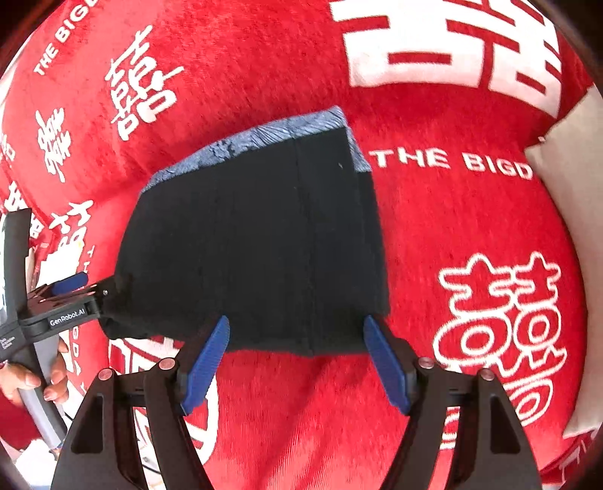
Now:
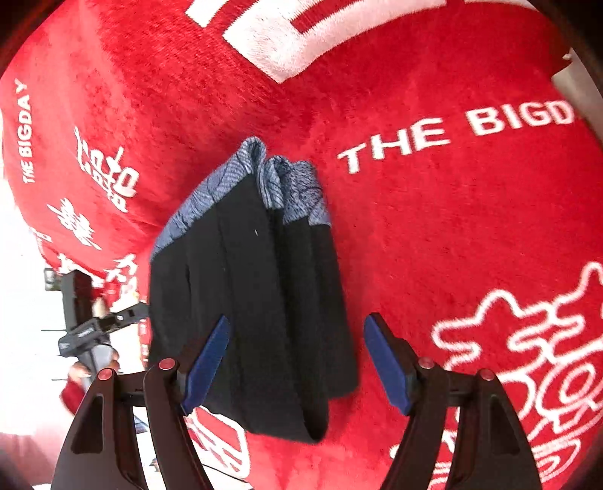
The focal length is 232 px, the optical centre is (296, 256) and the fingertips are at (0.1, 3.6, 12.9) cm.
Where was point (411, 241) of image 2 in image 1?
[423, 217]
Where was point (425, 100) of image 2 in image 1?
[438, 138]
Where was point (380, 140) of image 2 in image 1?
[404, 151]
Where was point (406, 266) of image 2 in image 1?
[420, 231]
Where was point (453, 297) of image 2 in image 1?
[451, 254]
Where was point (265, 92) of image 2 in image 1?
[340, 86]
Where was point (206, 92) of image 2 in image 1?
[300, 62]
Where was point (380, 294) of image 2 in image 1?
[401, 246]
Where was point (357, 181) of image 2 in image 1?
[384, 172]
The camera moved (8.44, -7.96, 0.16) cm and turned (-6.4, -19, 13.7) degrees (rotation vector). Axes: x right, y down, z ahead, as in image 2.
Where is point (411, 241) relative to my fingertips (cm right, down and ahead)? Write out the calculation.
Same point in image 1: (423, 217)
Lens distortion: too large to triangulate
Depth ≈ 13.5 cm
Right of the camera ≈ 7.4 cm
Down from the camera ≈ -1.0 cm
From the fingertips = (right, down, depth) − fingertips = (7.4, -1.0, 13.5) − (0.1, 3.6, 12.9) = (7.3, -4.6, 0.6) cm
Between the fingers? no
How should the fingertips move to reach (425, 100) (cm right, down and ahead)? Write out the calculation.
Same point in image 1: (438, 138)
Lens distortion: too large to triangulate
Depth ≈ 13.0 cm
Right of the camera ≈ 10.1 cm
Down from the camera ≈ -12.2 cm
From the fingertips = (right, down, depth) − fingertips = (10.1, -12.2, 13.0) − (0.1, 3.6, 12.9) = (10.0, -15.8, 0.1) cm
Between the fingers? no
